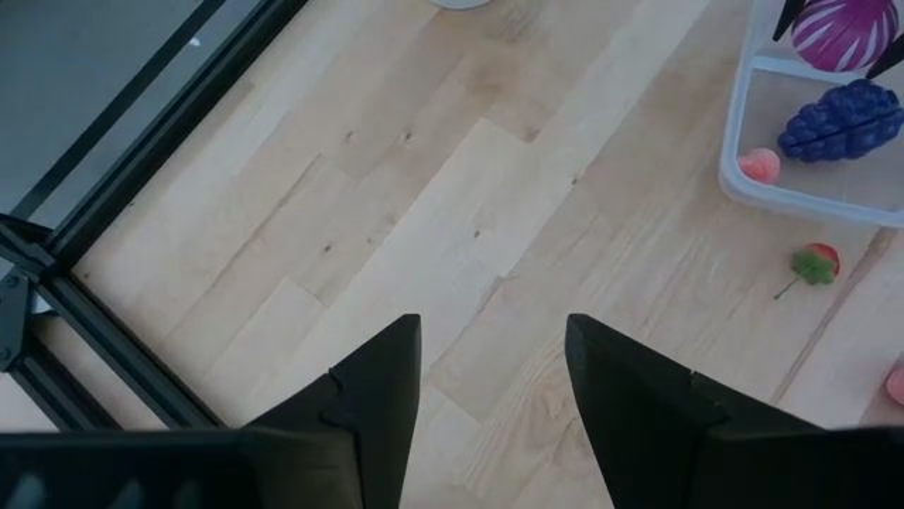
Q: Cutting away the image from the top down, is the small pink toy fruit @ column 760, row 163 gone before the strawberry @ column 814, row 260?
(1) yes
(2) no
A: (1) yes
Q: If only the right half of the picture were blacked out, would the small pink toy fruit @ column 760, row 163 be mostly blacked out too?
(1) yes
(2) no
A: (1) yes
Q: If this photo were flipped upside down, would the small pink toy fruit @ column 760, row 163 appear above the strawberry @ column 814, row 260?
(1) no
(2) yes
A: (1) no
